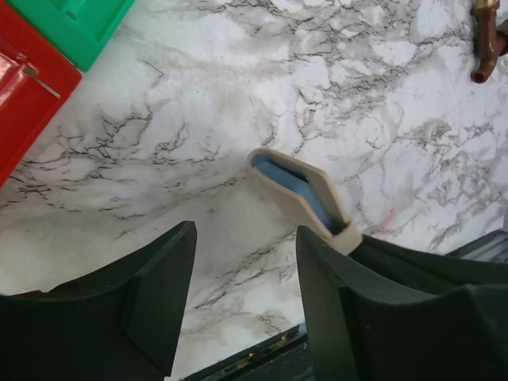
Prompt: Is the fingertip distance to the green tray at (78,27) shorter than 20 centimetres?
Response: Yes.

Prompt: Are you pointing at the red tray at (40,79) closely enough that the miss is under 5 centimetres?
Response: No.

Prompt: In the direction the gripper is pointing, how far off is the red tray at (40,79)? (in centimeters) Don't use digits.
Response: Four centimetres.

